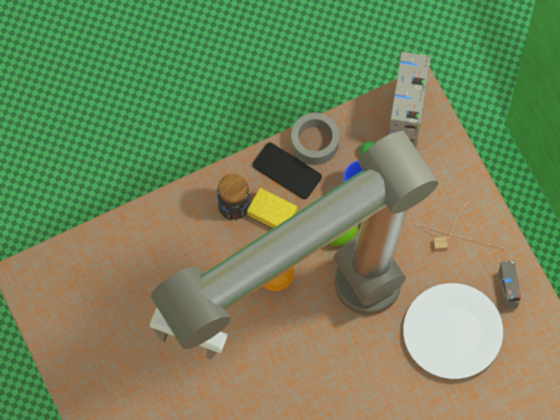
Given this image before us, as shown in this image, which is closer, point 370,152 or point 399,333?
point 370,152

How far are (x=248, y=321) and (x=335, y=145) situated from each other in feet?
1.429

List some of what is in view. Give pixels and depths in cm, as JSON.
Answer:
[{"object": "box", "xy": [409, 95], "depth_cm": 536.3}]

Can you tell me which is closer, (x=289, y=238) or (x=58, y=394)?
(x=289, y=238)

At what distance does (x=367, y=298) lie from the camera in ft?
17.357

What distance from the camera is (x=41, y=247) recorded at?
17.916 ft

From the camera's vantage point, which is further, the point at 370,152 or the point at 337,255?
the point at 337,255

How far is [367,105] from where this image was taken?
18.287 ft

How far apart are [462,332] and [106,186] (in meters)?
1.238

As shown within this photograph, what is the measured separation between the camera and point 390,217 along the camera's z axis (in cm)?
495.0

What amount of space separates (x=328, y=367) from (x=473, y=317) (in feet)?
1.096

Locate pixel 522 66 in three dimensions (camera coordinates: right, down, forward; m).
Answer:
(0.575, -0.341, 5.925)

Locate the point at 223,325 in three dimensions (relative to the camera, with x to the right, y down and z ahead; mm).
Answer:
(-109, 222, 4834)

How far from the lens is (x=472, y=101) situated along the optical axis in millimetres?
6335

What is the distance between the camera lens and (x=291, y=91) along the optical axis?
6.343 metres

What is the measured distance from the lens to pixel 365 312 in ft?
17.690

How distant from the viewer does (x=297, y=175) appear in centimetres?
550.9

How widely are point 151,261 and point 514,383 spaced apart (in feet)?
2.723
